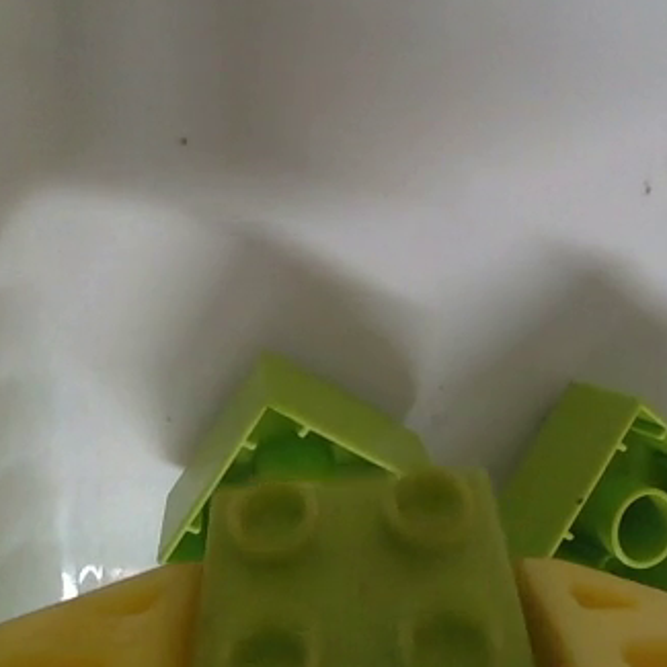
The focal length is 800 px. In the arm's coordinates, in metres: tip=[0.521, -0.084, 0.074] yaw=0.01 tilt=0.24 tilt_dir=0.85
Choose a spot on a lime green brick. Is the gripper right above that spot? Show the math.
Lime green brick: at (364, 661)
Where the gripper would land: (365, 595)
Offset right in the picture: about -0.003 m
Offset up in the picture: about 0.005 m, after correcting for the viewing angle (in raw pixels, the point is below the landing spot)
Picture right, in the arm's axes = (cos(yaw), sin(yaw)) = (cos(0.01), sin(0.01)) = (1.000, 0.010)
Picture up, in the arm's axes = (-sin(yaw), cos(yaw)) = (-0.010, 1.000)
Move = offset right * picture right + offset up * picture up = -0.003 * (1.000, 0.010) + 0.005 * (-0.010, 1.000) = (-0.003, 0.005) m
Goal = tip + move = (0.521, -0.084) + (-0.003, 0.005) = (0.518, -0.079) m
Distance to move = sqrt((-0.003)^2 + 0.005^2) = 0.006 m
Lined up (within 0.02 m)? 0.006 < 0.02, so yes
